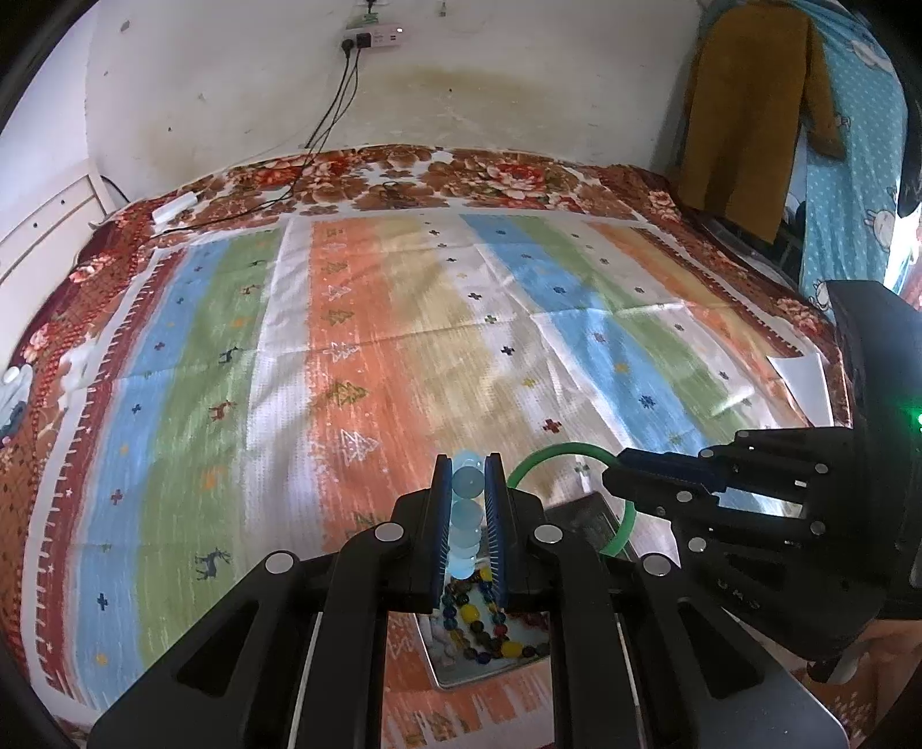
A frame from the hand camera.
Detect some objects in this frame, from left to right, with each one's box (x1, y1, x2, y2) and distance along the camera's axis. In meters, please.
metal tray: [414, 492, 636, 690]; 0.208 m
colorful bead necklace: [441, 568, 550, 665]; 0.192 m

